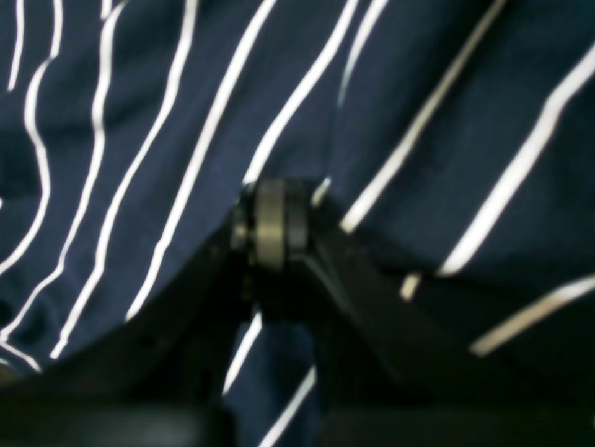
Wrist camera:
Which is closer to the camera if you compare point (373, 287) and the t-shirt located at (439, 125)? Point (373, 287) is closer.
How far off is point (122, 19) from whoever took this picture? Its depth is about 13.9 centimeters.
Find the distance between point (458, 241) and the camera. 10.4 centimeters or so.
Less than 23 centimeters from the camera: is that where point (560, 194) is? Yes.
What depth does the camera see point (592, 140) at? Point (592, 140) sits about 8.9 centimeters away.
